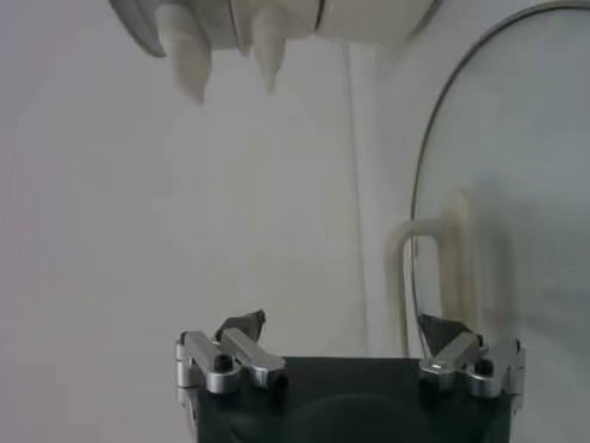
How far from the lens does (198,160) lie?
1.926 ft

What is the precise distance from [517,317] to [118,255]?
527mm

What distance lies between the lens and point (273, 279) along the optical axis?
58.7cm

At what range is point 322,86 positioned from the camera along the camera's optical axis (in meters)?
0.590

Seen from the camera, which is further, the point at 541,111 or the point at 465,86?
the point at 465,86

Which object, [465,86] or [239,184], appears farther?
[239,184]

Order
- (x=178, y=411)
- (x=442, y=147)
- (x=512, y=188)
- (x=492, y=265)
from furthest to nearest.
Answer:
(x=178, y=411) → (x=442, y=147) → (x=492, y=265) → (x=512, y=188)

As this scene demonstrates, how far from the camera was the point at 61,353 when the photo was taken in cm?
58.2

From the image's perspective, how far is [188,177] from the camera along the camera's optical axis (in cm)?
58.7

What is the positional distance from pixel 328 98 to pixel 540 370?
0.477 meters

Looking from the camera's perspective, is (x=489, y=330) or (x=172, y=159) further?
(x=172, y=159)

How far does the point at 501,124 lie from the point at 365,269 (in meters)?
0.371

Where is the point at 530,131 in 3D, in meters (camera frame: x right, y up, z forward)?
(0.125, 0.047, 0.199)

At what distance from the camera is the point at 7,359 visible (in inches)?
22.89

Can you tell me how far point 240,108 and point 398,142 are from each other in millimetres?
278

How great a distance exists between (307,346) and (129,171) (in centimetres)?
36.1

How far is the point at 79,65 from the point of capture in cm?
58.7

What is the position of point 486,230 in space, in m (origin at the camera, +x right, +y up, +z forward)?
(0.128, -0.006, 0.254)

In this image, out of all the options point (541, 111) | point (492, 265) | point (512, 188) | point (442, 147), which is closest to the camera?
point (541, 111)

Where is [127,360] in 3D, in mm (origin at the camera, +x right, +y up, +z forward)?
(-237, -198, 583)

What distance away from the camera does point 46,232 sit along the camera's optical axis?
584mm

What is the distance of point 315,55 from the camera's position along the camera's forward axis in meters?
0.584

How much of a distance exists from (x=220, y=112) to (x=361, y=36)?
321mm
